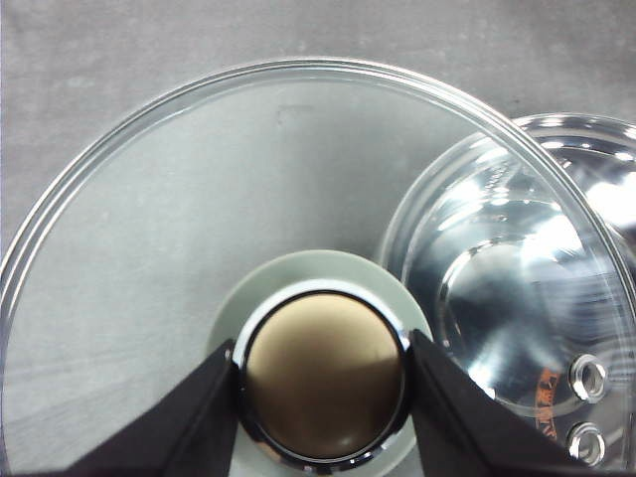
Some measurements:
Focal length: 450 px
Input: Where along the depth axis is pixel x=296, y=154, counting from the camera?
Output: 0.445 m
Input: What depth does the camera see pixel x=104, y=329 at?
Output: 0.401 m
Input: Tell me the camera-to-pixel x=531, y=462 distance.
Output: 0.069 m
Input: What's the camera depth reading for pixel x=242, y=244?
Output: 0.420 m
